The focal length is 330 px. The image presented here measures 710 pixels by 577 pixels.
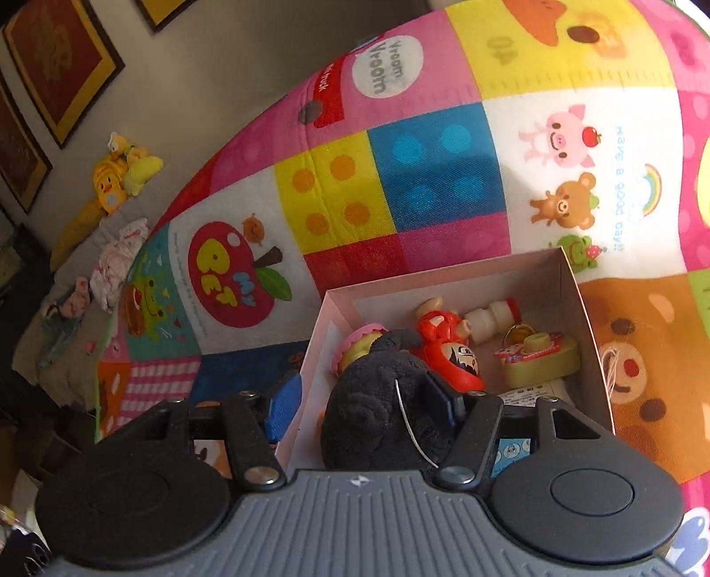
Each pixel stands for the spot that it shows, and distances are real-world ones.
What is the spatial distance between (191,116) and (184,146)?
0.424ft

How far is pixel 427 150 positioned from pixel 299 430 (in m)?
0.23

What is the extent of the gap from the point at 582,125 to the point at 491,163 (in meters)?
0.09

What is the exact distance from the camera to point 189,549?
35 millimetres

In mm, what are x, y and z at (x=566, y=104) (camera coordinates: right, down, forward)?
(164, -155, 191)

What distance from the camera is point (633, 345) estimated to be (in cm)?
18.7

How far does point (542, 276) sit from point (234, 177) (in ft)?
1.02

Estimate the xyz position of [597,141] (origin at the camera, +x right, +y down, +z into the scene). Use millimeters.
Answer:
(195, -130, 197)

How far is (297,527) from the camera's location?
0.04 m

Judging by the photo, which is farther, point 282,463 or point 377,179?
point 377,179

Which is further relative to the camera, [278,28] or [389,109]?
[278,28]

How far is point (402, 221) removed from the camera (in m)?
0.28

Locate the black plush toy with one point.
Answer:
[377,400]

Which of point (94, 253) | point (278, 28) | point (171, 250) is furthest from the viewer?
point (94, 253)

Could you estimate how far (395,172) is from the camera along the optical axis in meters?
0.26

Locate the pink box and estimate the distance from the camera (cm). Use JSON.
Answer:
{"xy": [577, 302], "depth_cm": 17.7}

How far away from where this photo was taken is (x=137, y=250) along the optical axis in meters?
0.93

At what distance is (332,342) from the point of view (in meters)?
0.27

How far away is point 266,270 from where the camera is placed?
34.2 centimetres
